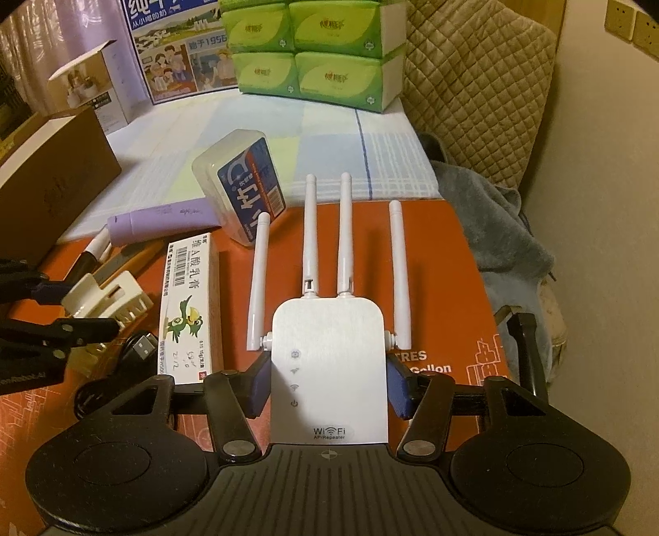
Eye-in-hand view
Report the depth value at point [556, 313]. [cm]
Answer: 54 cm
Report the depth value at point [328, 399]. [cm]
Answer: 12 cm
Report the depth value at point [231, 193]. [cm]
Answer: 21 cm
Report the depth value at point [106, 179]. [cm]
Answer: 33 cm
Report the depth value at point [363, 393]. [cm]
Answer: 12 cm
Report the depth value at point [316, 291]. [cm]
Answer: 15 cm
